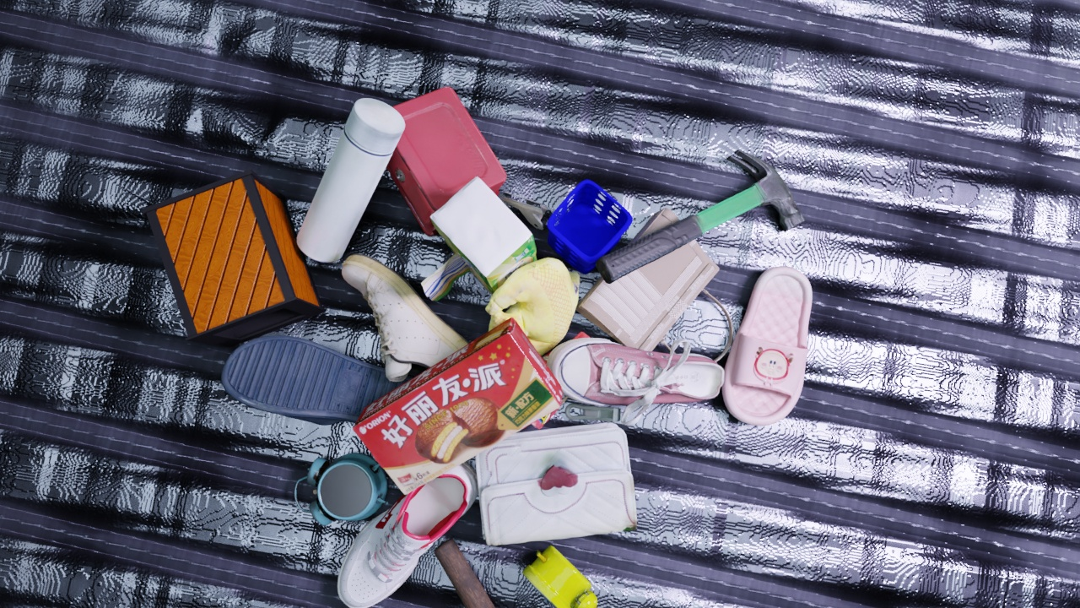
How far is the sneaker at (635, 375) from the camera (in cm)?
98.7
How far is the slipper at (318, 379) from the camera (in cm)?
102.5
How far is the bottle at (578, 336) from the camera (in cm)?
103.3
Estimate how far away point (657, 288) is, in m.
1.021
